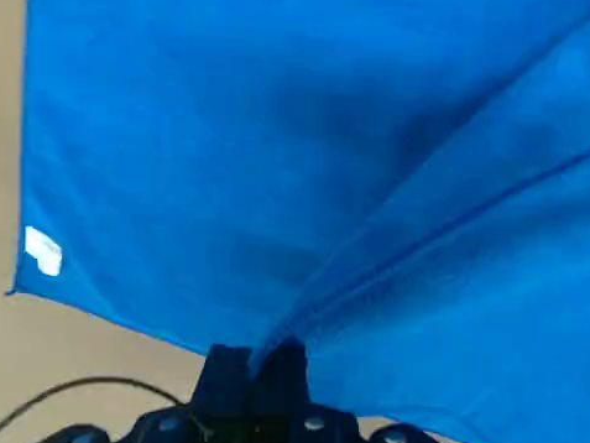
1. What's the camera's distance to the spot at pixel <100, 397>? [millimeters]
394 mm
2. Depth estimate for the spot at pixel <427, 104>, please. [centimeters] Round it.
25 cm
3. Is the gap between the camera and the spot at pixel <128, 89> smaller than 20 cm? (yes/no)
no
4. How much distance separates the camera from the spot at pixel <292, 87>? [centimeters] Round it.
26 cm
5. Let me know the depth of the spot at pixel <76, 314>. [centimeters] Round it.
36 cm
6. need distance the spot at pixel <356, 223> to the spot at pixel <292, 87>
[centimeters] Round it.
9 cm
